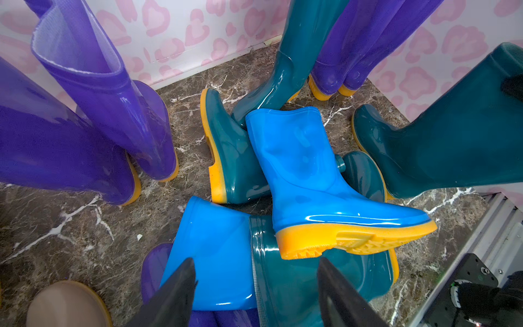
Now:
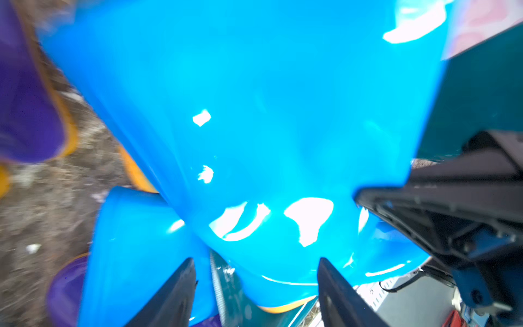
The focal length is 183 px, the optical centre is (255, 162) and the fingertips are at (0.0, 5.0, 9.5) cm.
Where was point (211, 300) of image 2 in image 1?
[250, 285]
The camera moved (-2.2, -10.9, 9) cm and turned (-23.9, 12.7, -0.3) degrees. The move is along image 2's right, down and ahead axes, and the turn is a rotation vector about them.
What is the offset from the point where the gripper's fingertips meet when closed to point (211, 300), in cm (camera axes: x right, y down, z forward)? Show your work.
Same point in image 1: (250, 285)
Lens distortion: small
Without the rotation = (250, 285) rotated by (23.9, -12.7, 0.3) degrees = (212, 196)
Shift in y = 196 − 300 = -104 px
Pixels from centre = 196 − 162 = 34 px
Depth = (focal length × move down − pixels from centre × move ahead) ÷ shift = (183 × (-10.9) − 34 × 9) ÷ (-104) = (-1994.7 − 306) ÷ (-104) = -2300.7 ÷ (-104) = 22.1 cm
Right of the camera ≈ -5.4 cm
Down from the camera ≈ 15.5 cm
From the fingertips = (right, down, depth) − fingertips = (-5.4, 15.5, 22.1) − (0.0, 5.0, 9.5) = (-5.4, 10.5, 12.6) cm
Between the fingers? no
